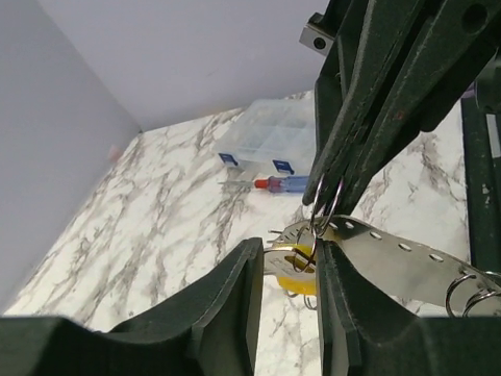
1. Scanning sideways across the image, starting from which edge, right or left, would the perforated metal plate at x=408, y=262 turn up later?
left
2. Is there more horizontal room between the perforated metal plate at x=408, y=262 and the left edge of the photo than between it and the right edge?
yes
